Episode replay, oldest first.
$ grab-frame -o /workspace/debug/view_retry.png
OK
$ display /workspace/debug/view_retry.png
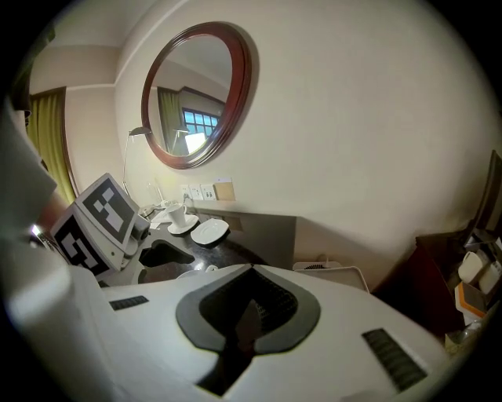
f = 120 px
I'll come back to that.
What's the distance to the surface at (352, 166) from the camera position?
32.2cm
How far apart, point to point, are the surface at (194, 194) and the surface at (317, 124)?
67.2cm
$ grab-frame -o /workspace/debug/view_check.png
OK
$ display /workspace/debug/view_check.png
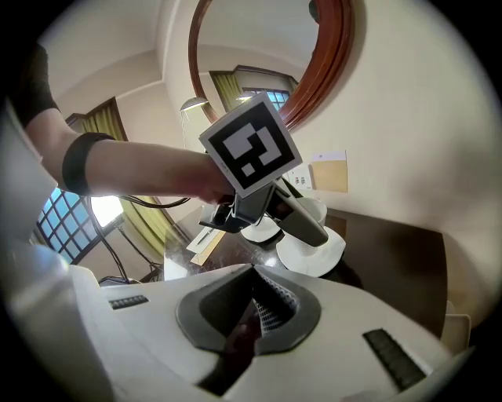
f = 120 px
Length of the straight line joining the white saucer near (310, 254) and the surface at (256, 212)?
19.0cm
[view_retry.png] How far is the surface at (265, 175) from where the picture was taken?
45.4cm
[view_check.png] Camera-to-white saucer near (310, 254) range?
22.7cm
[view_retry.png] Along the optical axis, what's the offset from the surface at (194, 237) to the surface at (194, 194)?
22.7cm
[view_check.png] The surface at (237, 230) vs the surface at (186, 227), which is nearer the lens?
the surface at (237, 230)
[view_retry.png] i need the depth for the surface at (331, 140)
31.5cm
